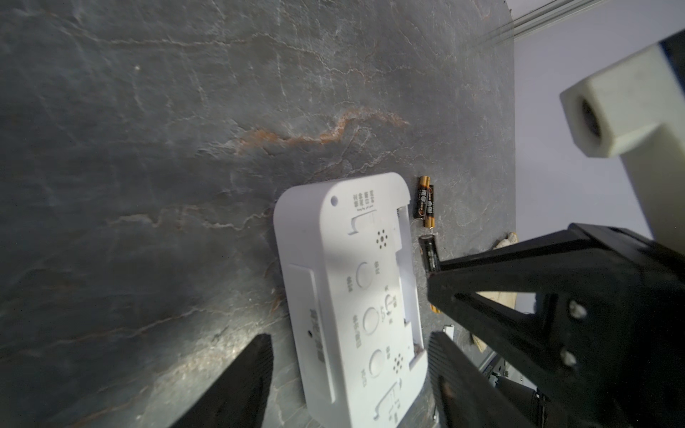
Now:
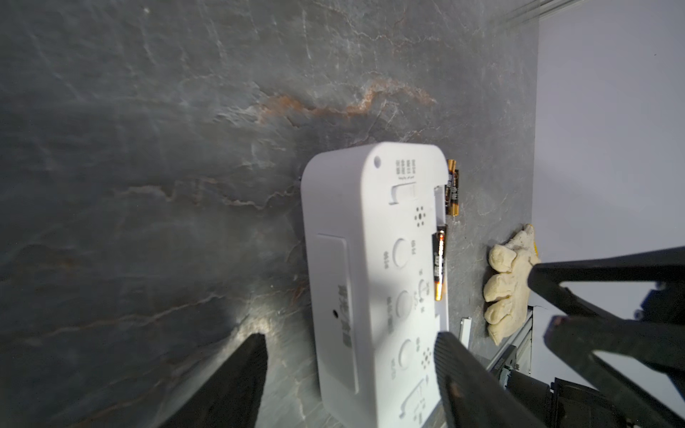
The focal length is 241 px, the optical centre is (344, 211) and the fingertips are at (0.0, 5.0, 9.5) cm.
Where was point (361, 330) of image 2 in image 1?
[331, 347]
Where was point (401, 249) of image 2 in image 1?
[364, 272]
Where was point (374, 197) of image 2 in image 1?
[334, 231]
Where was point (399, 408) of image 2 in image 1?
[373, 411]
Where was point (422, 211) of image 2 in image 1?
[384, 233]
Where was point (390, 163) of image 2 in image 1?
[347, 199]
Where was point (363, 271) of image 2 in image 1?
[328, 297]
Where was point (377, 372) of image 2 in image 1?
[348, 382]
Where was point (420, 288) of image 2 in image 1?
[386, 302]
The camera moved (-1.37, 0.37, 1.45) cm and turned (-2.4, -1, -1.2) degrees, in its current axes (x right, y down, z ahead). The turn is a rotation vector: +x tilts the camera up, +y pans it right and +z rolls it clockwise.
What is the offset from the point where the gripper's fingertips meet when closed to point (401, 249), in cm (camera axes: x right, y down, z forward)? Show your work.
In image 1: (364, 272)
Lens distortion: small
Corrected for the turn = (364, 272) rotated by (2.4, 1, 1.2) degrees = (367, 262)
Disparity in x = 367 - 401 = -34 px
Pixels from centre = 367 - 344 = 23 px
Depth = (focal length * move right - pixels from centre * move ahead) / disparity = (241 * (-1.37) - 23 * 1.45) / (-34) = (-330.17 - 33.35) / (-34) = -363.52 / (-34) = 10.7 cm
Right of the camera = (x - centre x) * depth / focal length = (401 - 344) * 10.7 / 241 = 2.5 cm
Down from the camera = (y - centre y) * depth / focal length = (249 - 211) * 10.7 / 241 = 1.7 cm
From the fingertips = (right, down, depth) - fingertips = (2.5, 1.7, 10.7) - (0.0, 5.0, 9.5) = (2.5, -3.3, 1.2) cm
Would the fingertips close on that exact spot? no
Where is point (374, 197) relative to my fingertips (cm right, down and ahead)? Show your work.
In image 1: (334, 231)
Lens distortion: small
Corrected for the turn = (334, 231) rotated by (2.4, 1, 1.2) degrees = (338, 221)
Disparity in x = 338 - 374 = -36 px
Pixels from centre = 338 - 344 = -6 px
Depth = (focal length * move right - pixels from centre * move ahead) / disparity = (241 * (-1.37) - (-6) * 1.45) / (-36) = (-330.17 - (-8.7)) / (-36) = -321.47 / (-36) = 8.9 cm
Right of the camera = (x - centre x) * depth / focal length = (374 - 344) * 8.9 / 241 = 1.1 cm
Down from the camera = (y - centre y) * depth / focal length = (197 - 211) * 8.9 / 241 = -0.5 cm
From the fingertips = (right, down, depth) - fingertips = (1.1, -0.5, 8.9) - (0.0, 5.0, 9.5) = (1.1, -5.5, -0.6) cm
Would the fingertips close on that exact spot? no
